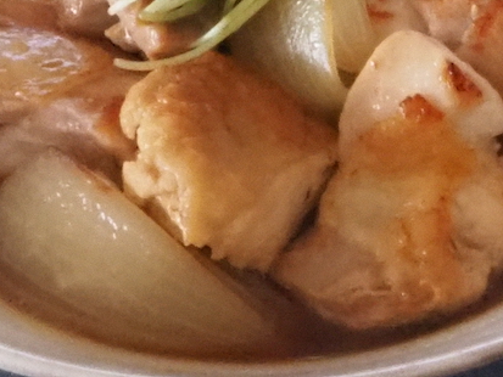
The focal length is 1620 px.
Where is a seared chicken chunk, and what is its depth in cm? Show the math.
Position in the image: (413, 197)
Edge pixels: (367, 328), (459, 61)
Span in pixels = √((459 - 367)² + (328 - 61)²) = 282 px
Real span ≈ 5.2 cm
Depth = focal length · real span / span in pixels = 1620 · 5.2 / 282 = 29.9 cm
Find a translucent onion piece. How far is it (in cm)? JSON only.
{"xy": [112, 265], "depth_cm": 29.4}
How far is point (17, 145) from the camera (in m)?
0.321
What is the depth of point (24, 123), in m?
0.318
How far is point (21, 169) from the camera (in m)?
0.316
